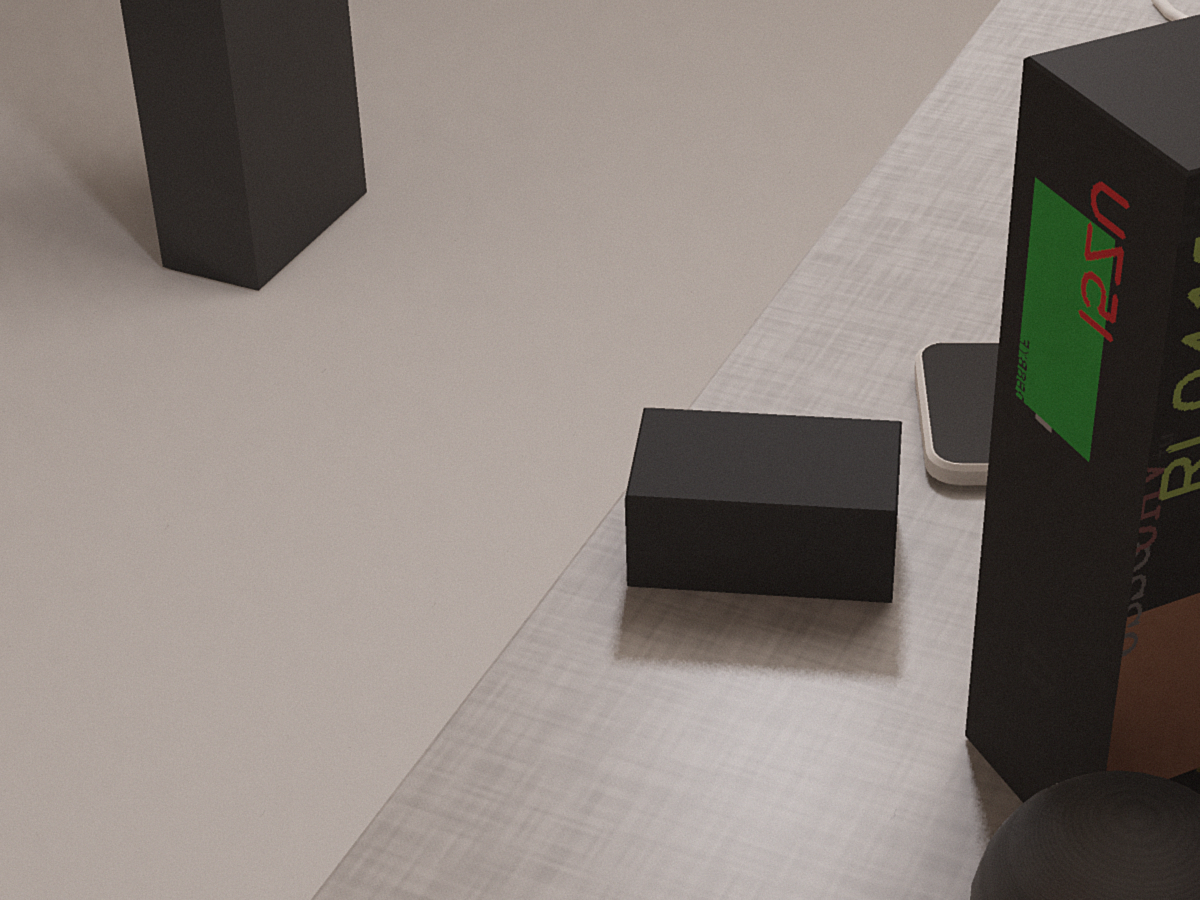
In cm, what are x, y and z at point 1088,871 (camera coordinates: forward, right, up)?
(48.5, 10.2, -8.8)

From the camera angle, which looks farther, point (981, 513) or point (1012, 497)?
point (981, 513)

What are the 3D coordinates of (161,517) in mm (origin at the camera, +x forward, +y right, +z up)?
(1930, -365, -56)

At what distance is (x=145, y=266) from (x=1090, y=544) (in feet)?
6.015

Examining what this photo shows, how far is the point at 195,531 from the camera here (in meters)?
1.913

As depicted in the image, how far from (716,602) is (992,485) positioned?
0.122m

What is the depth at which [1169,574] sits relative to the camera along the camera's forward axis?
0.515 m

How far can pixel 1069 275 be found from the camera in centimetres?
50.1

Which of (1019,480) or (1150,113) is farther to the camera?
(1019,480)

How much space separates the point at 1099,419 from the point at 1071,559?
4.2cm

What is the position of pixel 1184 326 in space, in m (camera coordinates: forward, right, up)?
(0.474, 0.119, 0.025)

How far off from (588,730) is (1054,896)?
164 millimetres

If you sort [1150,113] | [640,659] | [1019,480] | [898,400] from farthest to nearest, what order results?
[898,400] → [640,659] → [1019,480] → [1150,113]

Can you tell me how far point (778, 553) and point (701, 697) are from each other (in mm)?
50

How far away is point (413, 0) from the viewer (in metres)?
2.737

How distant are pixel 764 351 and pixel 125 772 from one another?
103.8cm

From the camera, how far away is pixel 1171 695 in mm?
539

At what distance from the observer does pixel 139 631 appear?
1811mm

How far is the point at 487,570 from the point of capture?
1860mm

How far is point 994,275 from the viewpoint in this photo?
796 mm

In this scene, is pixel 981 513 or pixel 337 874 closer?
pixel 337 874

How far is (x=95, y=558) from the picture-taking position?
188.7cm

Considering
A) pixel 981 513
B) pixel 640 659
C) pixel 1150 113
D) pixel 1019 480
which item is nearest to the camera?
pixel 1150 113
